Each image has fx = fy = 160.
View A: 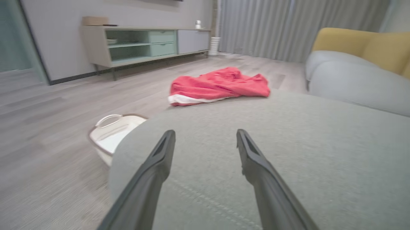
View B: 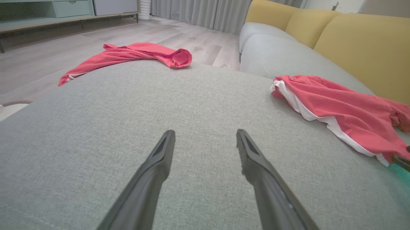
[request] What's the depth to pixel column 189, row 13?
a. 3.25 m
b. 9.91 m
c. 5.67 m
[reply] a
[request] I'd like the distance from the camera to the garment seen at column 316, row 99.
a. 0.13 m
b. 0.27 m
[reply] b
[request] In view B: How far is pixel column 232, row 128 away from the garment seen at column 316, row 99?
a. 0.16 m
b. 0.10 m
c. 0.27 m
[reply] a
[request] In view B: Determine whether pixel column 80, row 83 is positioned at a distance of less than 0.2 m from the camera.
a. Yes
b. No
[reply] b
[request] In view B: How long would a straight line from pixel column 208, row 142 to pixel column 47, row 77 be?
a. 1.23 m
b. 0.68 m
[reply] a
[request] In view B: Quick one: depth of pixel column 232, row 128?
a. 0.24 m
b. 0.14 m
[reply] a
